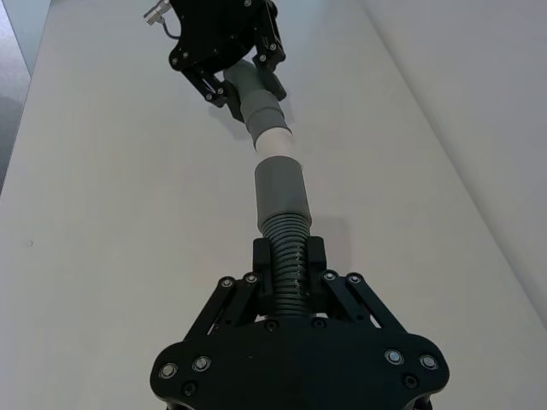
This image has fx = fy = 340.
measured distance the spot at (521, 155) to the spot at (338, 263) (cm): 20.5
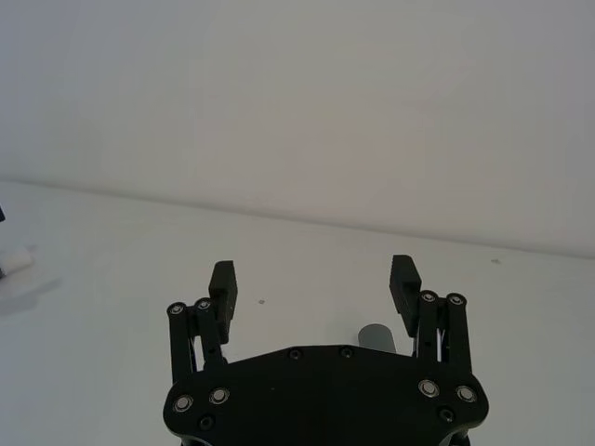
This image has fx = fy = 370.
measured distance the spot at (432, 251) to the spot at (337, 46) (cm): 23.7
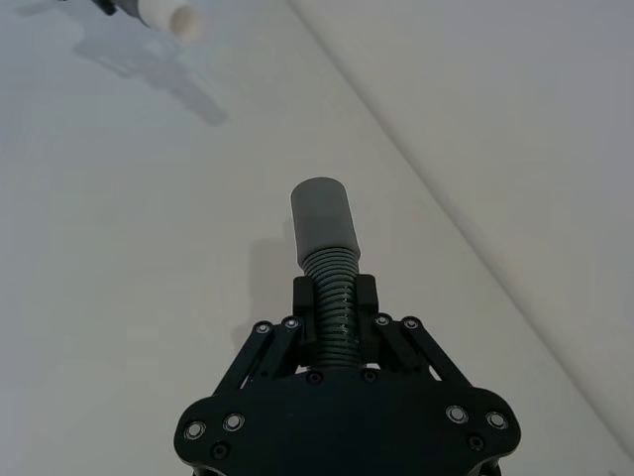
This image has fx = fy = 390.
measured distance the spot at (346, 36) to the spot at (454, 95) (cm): 15.8
